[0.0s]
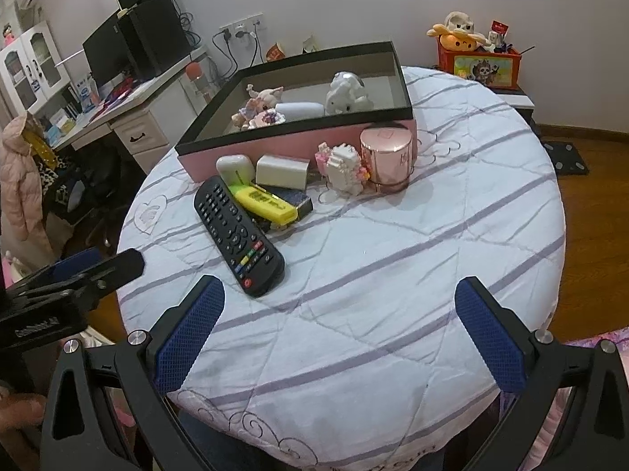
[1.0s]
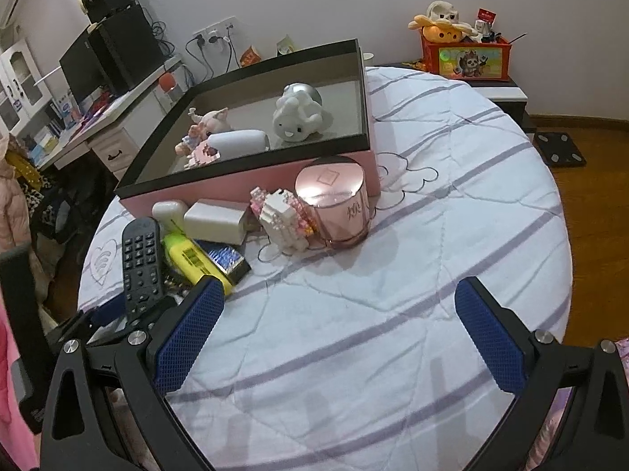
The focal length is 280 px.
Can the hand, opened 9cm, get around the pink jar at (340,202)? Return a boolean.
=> True
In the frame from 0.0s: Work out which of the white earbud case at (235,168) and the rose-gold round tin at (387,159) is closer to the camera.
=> rose-gold round tin
